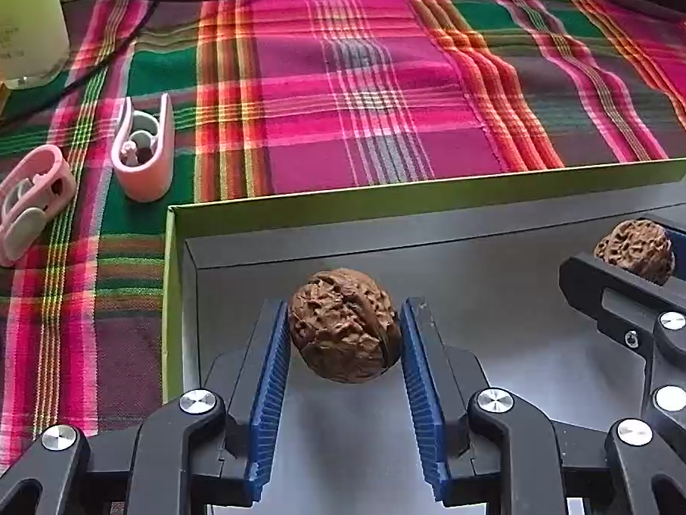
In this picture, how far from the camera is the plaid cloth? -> About 0.238 m.
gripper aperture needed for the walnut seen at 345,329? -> I'd say 0.026 m.
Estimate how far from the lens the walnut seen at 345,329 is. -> Approximately 0.104 m.
